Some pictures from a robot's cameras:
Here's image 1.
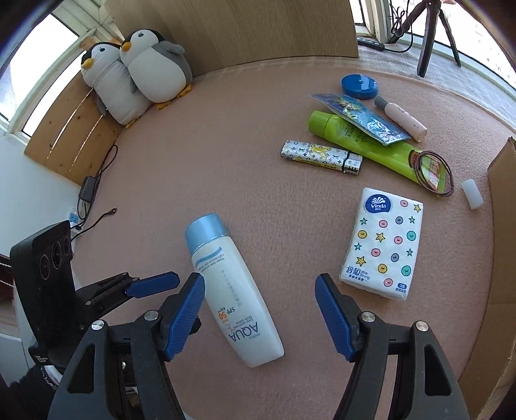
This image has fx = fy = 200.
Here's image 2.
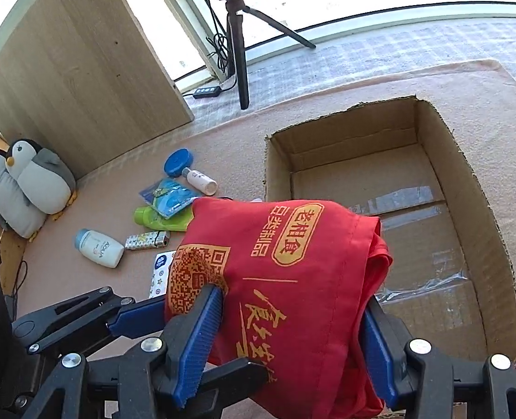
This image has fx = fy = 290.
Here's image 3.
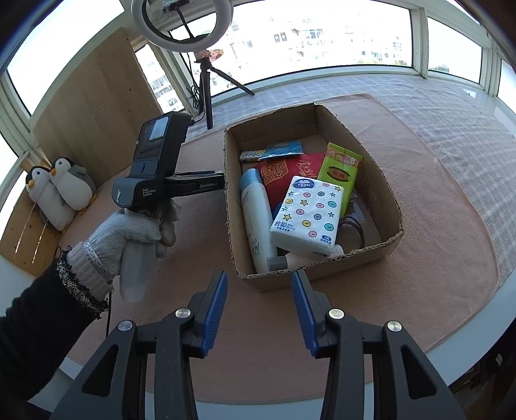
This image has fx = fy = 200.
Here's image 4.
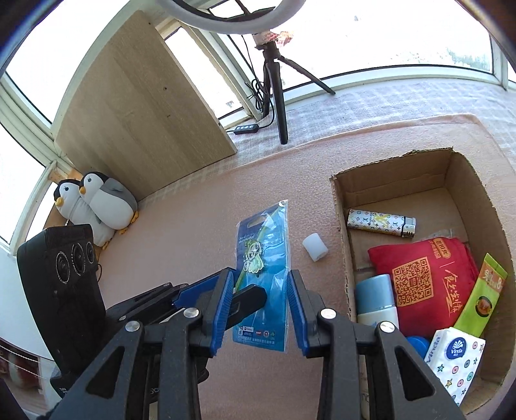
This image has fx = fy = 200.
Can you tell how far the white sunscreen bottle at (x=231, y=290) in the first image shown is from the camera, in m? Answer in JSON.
{"result_m": 0.16}
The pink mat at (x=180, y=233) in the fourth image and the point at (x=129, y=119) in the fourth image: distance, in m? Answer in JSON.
{"result_m": 0.31}
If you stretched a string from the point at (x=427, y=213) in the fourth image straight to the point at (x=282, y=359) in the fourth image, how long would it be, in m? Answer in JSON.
{"result_m": 0.24}
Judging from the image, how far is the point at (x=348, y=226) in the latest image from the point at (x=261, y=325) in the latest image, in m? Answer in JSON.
{"result_m": 0.15}
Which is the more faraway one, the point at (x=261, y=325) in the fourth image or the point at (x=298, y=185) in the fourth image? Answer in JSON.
{"result": "point at (x=298, y=185) in the fourth image"}
